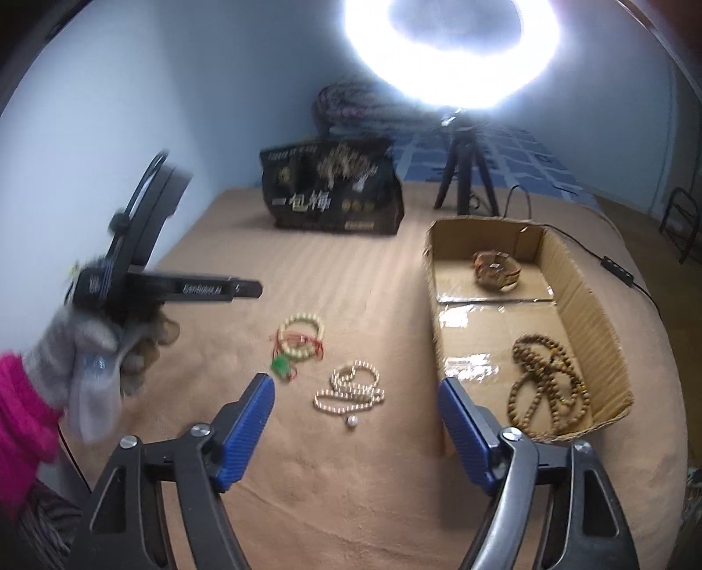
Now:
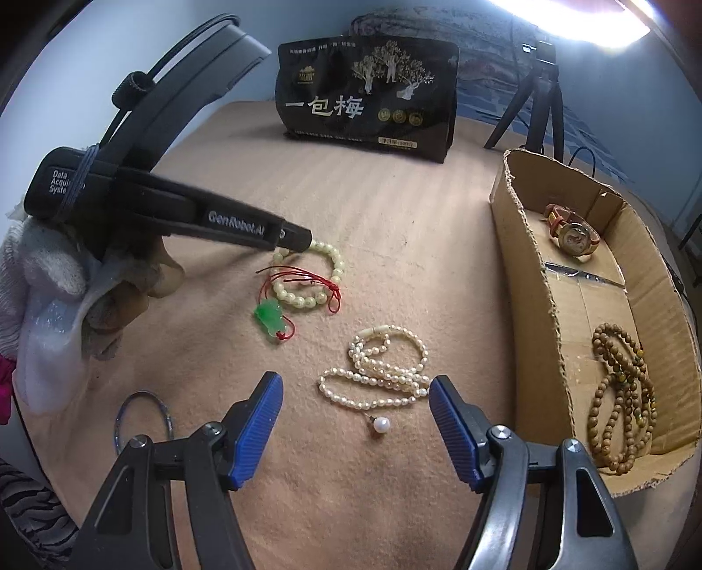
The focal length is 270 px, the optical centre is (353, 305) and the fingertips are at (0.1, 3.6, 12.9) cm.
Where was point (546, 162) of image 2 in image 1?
[465, 221]
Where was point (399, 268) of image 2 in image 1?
[362, 325]
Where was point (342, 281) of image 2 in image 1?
[324, 338]
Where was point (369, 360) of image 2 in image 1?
[343, 384]
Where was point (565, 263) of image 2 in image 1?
[489, 296]
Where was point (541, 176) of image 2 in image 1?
[464, 233]
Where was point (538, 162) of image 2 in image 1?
[458, 223]
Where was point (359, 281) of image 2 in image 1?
[335, 337]
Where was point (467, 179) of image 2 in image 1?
[414, 246]
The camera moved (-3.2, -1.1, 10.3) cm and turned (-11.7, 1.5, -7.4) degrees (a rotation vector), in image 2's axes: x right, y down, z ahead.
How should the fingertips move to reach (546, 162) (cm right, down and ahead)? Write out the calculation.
Same point in image 1: (465, 221)
Lens distortion: too large to triangulate
Depth ~ 17.9 cm
Right of the camera ~ 18.3 cm
Down from the camera ~ -13.6 cm
From the fingertips = (right, down, depth) - fingertips = (18.3, -13.6, 17.9) - (0.1, 3.6, 12.9) = (18.2, -17.2, 5.0) cm
Is that point where the fingertips would close? no
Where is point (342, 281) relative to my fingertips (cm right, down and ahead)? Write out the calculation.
Same point in image 1: (324, 338)
Lens distortion: small
Without the rotation = (324, 338) rotated by (11.7, -1.5, 7.4) degrees = (316, 278)
Parallax in x = 316 - 342 = -26 px
Pixels from centre = 316 - 353 = -37 px
Depth = (focal length * move right - pixels from centre * move ahead) / parallax = (270 * (-3.2) - (-37) * 10.3) / (-26) = (-864 - (-381.1)) / (-26) = -482.9 / (-26) = 18.6 cm
Right of the camera = (x - centre x) * depth / focal length = (342 - 353) * 18.6 / 270 = -0.8 cm
Down from the camera = (y - centre y) * depth / focal length = (281 - 305) * 18.6 / 270 = -1.7 cm
From the fingertips = (right, down, depth) - fingertips = (-0.8, -1.7, 18.6) - (0.1, 3.6, 12.9) = (-0.9, -5.3, 5.7) cm
Is that point where the fingertips would close? no
